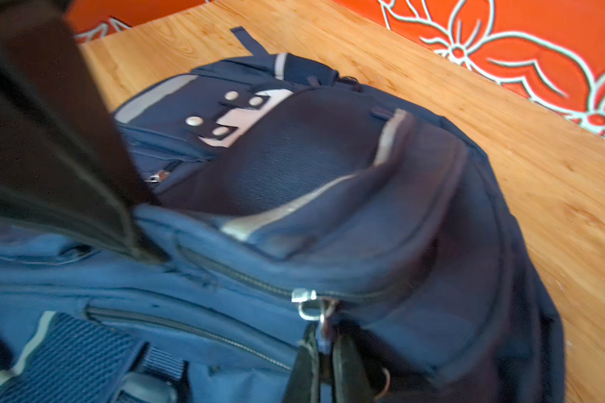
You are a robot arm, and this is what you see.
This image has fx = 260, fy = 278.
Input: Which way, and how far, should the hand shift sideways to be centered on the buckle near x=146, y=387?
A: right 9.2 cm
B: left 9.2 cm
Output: B
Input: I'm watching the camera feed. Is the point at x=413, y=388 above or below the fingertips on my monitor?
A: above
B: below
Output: B
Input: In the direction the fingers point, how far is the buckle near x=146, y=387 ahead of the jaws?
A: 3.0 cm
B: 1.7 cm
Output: B
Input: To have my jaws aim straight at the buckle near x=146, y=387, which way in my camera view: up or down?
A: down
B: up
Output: A
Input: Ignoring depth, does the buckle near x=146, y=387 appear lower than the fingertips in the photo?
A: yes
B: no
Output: A
